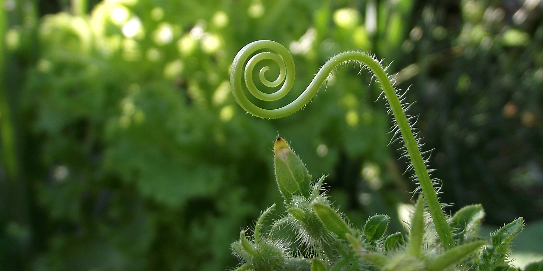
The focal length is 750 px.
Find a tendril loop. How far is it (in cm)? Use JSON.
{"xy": [311, 91], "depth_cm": 16.1}
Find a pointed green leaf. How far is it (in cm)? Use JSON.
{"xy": [290, 171], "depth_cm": 16.7}
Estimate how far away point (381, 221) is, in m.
0.172
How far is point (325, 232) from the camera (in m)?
0.161
